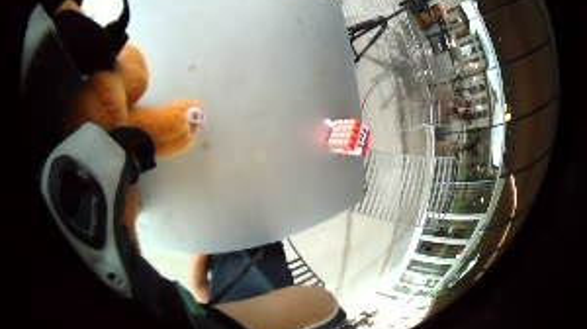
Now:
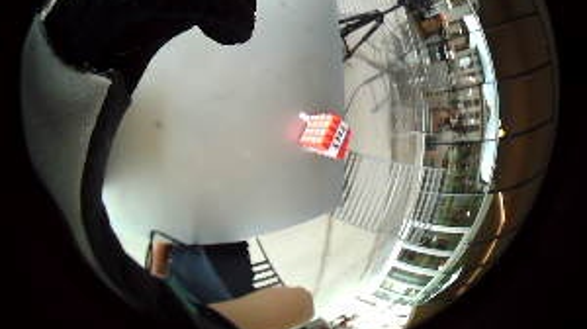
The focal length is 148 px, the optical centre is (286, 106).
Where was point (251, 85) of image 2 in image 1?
[282, 101]
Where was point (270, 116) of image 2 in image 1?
[301, 127]
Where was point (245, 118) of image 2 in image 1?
[280, 131]
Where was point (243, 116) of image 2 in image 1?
[279, 129]
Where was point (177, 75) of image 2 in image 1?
[217, 99]
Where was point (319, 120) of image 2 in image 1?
[343, 124]
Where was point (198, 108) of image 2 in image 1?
[240, 127]
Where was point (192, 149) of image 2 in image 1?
[238, 164]
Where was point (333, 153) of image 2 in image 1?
[359, 152]
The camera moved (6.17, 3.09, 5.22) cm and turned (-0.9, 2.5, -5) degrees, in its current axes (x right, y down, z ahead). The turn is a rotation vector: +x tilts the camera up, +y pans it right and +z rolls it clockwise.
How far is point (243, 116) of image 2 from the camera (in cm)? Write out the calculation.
Match in image 1: (279, 129)
Lens distortion: small
With the camera's turn undone = (279, 129) rotated by (0.9, -2.5, 5) degrees = (271, 126)
Disparity in x = 271 - 243 = 28 px
Pixels from centre = 271 - 286 = -15 px
Depth = (focal length × move right - pixels from centre × move ahead) / disparity = (148 × 6.17 - (-15) × 5.22) / 28 = (913.16 - (-78.3)) / 28 = 991.46 / 28 = 35.4 cm
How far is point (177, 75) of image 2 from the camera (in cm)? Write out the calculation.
Match in image 1: (217, 99)
Lens distortion: too large to triangulate
Estimated depth ≈ 27.0 cm
